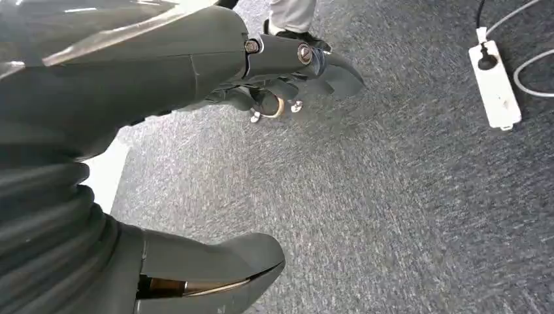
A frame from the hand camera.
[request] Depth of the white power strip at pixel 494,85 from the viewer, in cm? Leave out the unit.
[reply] 60.0
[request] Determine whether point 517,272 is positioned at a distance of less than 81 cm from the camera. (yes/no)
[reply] Yes.
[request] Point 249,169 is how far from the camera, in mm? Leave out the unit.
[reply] 1002
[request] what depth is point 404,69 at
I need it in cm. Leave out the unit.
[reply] 79.2
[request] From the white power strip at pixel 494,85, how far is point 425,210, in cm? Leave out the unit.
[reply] 31.1
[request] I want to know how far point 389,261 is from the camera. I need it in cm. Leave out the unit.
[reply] 59.6
